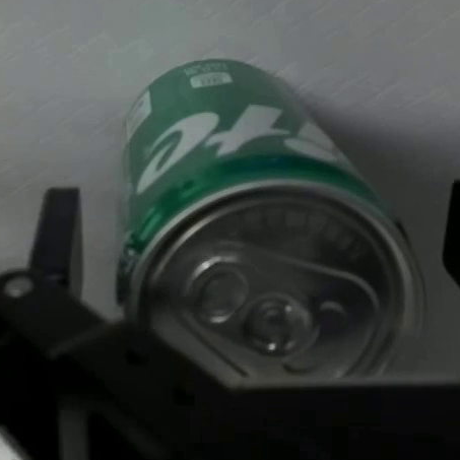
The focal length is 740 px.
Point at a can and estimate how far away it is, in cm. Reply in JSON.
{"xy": [267, 275], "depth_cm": 13.4}
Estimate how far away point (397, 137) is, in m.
0.231
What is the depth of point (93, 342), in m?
0.095
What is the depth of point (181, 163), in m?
0.147
